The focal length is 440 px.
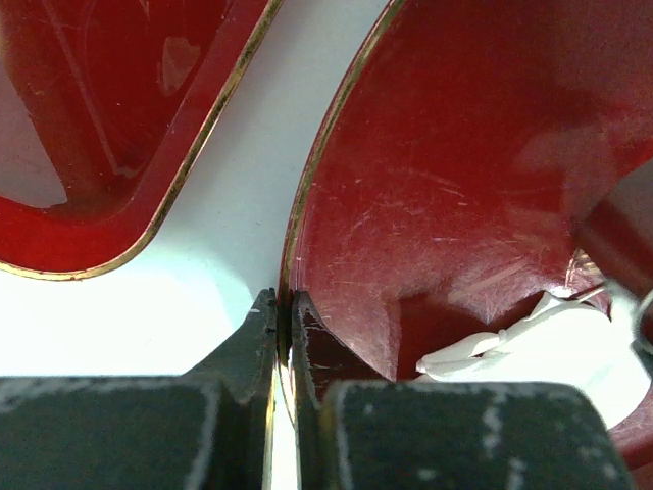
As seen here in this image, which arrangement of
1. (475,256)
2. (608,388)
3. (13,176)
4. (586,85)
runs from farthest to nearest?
1. (608,388)
2. (475,256)
3. (586,85)
4. (13,176)

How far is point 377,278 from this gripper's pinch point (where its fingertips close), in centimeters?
3.2

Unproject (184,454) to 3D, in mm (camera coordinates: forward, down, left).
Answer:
(31, 15, 10)

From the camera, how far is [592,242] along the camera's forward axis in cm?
16.1

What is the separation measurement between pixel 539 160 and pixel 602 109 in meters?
0.02

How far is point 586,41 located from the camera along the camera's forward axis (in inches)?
5.26

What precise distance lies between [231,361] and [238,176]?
0.07 metres

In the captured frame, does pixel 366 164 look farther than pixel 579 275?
No

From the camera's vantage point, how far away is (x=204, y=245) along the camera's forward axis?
5.49 inches

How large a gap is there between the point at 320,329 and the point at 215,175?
5.8 centimetres

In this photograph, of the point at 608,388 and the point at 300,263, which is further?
the point at 608,388

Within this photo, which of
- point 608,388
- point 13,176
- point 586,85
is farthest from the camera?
point 608,388

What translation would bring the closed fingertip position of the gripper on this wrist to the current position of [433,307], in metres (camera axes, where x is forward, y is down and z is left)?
(0.017, 0.004, -0.052)

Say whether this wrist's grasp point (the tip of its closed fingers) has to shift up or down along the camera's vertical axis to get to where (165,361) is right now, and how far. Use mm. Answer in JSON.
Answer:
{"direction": "down", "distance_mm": 23}

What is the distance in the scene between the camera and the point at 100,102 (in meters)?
0.11

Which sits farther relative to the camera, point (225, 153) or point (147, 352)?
point (147, 352)

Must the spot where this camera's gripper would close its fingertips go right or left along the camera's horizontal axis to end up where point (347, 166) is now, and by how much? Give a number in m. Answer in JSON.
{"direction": "right", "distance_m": 0.020}

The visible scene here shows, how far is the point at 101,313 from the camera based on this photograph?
0.14 meters

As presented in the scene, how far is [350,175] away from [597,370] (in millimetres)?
145

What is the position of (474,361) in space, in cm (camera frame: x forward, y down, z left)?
(17.4, 4.5, -5.7)

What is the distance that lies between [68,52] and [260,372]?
0.10m

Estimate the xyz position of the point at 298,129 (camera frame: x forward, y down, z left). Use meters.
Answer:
(0.130, -0.034, 0.009)

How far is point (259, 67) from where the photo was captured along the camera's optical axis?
12.0 cm

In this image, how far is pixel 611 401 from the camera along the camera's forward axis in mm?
208

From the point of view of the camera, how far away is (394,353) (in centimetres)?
17.1

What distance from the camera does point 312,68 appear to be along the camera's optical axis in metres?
0.12

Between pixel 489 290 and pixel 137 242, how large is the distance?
124 millimetres
